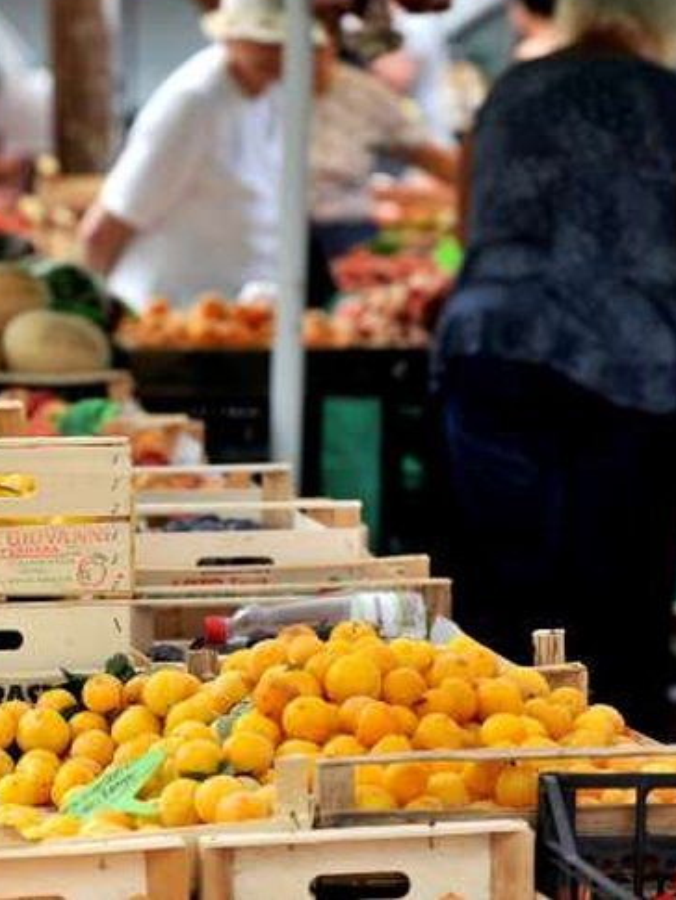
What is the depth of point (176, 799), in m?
4.943
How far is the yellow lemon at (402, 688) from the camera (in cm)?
542.9
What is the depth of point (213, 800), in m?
4.943
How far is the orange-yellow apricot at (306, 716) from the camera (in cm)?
533.9
